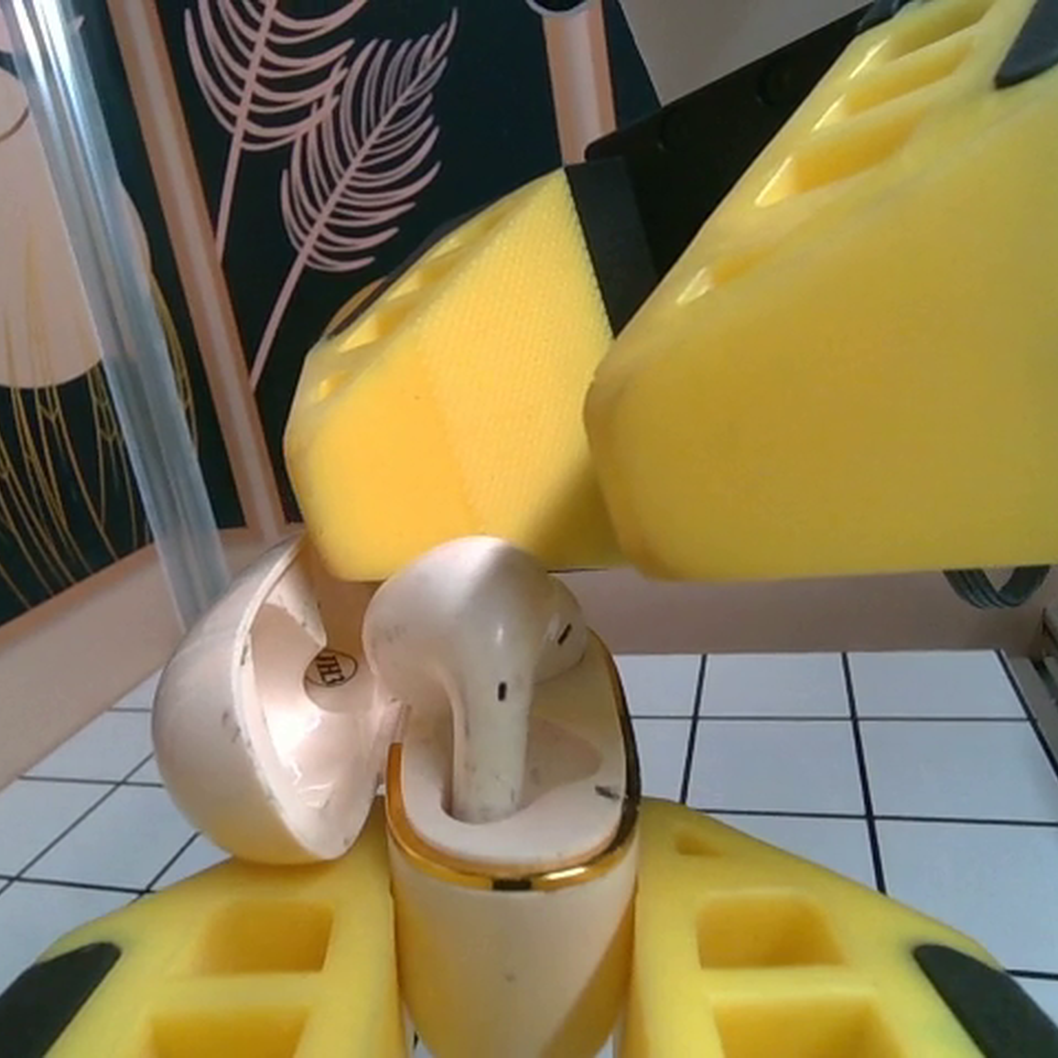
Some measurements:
[request] Sweeping your eyes across this photo in one direction, from which side, right or left, should you start so that the earbud near [472, 627] is seen before the lid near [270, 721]?
[reply] right
[request] From the camera's spot, on which side of the earbud near [472, 627] should I tell someone to look for the lid, right or left?
[reply] left
